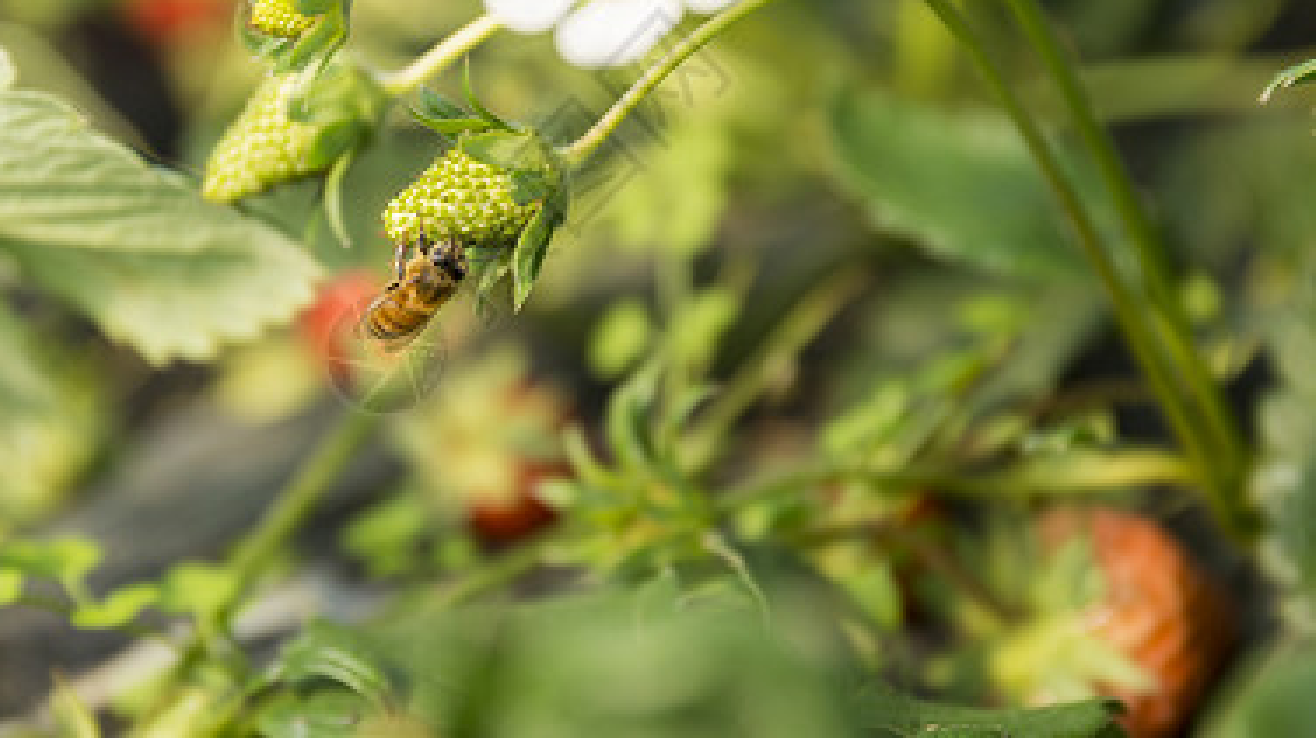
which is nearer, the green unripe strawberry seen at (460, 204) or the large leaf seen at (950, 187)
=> green unripe strawberry
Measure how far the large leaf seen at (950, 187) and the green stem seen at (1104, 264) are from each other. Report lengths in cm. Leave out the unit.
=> 6.5
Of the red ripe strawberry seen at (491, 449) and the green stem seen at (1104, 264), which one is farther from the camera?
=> red ripe strawberry
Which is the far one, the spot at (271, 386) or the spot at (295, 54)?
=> spot at (271, 386)
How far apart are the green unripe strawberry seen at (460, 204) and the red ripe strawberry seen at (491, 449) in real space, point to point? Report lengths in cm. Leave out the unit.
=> 11.7
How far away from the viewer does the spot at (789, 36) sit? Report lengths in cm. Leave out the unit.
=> 39.2
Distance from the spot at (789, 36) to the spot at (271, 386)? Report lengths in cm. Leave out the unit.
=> 9.8
